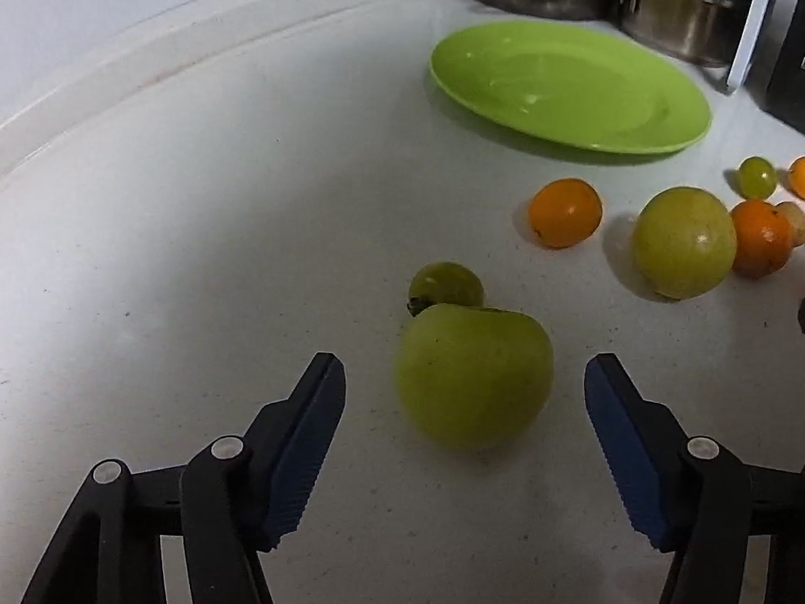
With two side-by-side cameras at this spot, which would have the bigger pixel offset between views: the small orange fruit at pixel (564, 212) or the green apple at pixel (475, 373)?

the green apple

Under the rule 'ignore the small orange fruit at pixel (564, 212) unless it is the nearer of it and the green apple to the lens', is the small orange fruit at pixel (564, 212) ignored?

yes

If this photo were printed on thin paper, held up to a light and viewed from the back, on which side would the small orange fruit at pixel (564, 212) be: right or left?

left

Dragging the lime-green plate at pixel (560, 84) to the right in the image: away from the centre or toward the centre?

away from the centre

